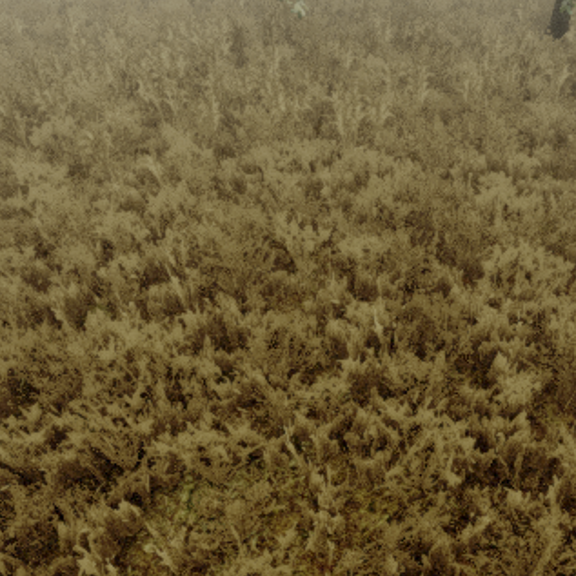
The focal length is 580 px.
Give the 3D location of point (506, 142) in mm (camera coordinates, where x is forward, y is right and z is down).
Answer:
(6870, 2654, -1738)

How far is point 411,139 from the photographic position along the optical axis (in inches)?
288

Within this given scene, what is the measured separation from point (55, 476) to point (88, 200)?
10.3 feet

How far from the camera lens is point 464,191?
6.64m

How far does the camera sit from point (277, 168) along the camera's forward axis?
285 inches

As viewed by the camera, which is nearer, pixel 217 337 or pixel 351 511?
pixel 351 511

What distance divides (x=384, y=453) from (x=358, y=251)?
2.12m

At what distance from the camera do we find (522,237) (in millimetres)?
5691

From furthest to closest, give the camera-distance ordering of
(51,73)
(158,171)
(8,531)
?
(51,73) → (158,171) → (8,531)

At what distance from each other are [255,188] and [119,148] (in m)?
1.82

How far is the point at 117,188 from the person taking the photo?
696 cm

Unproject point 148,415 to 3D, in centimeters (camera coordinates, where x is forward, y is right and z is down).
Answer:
(454, -101, 98)

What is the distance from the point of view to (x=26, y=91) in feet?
27.6

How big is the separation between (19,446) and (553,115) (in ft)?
23.3

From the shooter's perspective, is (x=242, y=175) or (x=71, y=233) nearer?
(x=71, y=233)

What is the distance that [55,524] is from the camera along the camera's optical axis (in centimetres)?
378

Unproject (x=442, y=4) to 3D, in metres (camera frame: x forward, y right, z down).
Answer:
(11.48, 3.06, -5.40)

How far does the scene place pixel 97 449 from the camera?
4345mm

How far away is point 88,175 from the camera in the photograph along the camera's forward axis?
762 centimetres

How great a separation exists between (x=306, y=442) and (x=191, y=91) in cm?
598

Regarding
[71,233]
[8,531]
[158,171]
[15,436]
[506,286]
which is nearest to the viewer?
[8,531]

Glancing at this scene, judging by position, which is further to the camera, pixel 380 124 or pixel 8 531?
pixel 380 124

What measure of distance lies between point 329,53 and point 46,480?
8.43 metres
